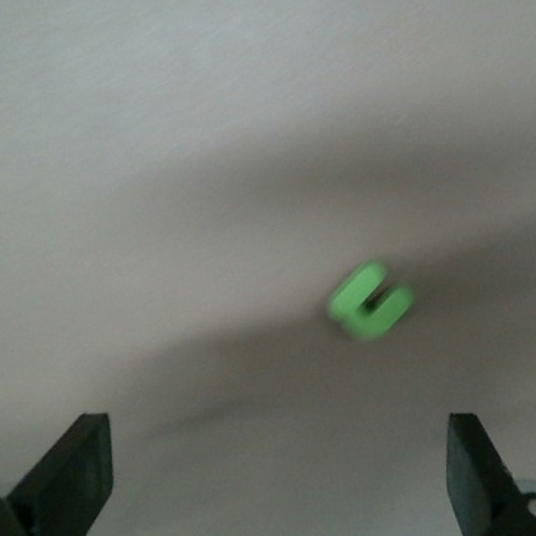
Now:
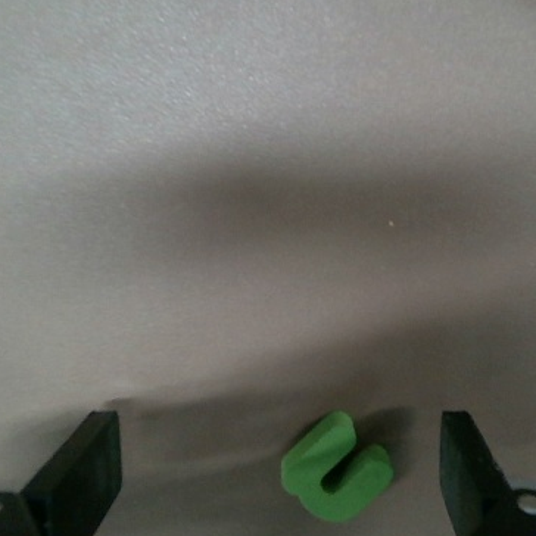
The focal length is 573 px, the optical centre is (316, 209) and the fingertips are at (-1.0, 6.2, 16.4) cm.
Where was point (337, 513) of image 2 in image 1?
[373, 329]
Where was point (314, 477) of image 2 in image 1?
[354, 303]
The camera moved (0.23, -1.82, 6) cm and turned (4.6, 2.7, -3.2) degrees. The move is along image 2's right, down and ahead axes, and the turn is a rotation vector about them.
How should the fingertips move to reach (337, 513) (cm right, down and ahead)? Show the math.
Match in image 1: (373, 329)
Lens distortion: small
Without the rotation = (373, 329) rotated by (-4.6, -2.7, 3.2) degrees = (339, 380)
Disparity in y = 380 - 513 = -133 px
Pixels from centre = 380 - 209 = 171 px
Depth = (focal length * move down - pixels from centre * move ahead) / disparity = (573 * (-1.82) - 171 * 6) / (-133) = (-1042.86 - 1026) / (-133) = -2068.86 / (-133) = 15.6 cm
Right of the camera = (x - centre x) * depth / focal length = (337 - 316) * 15.6 / 573 = 0.6 cm
Down from the camera = (y - centre y) * depth / focal length = (513 - 209) * 15.6 / 573 = 8.3 cm
From the fingertips = (right, down, depth) - fingertips = (0.6, 8.3, 15.6) - (-1.0, 6.2, 16.4) = (1.6, 2.1, -0.8) cm
If I closed now, would that point be between the fingertips? no
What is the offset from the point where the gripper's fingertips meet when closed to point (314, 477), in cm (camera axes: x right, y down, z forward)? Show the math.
Match in image 1: (354, 303)
Lens distortion: small
Without the rotation = (354, 303) rotated by (-4.6, -2.7, 3.2) degrees = (321, 352)
Disparity in y = 352 - 477 = -125 px
Pixels from centre = 352 - 209 = 143 px
Depth = (focal length * move down - pixels from centre * move ahead) / disparity = (573 * (-1.82) - 143 * 6) / (-125) = (-1042.86 - 858) / (-125) = -1900.86 / (-125) = 15.2 cm
Right of the camera = (x - centre x) * depth / focal length = (314 - 316) * 15.2 / 573 = -0.1 cm
Down from the camera = (y - centre y) * depth / focal length = (477 - 209) * 15.2 / 573 = 7.1 cm
From the fingertips = (right, down, depth) - fingertips = (-0.1, 7.1, 15.2) - (-1.0, 6.2, 16.4) = (0.9, 0.9, -1.2) cm
If I closed now, would that point be between the fingertips? yes
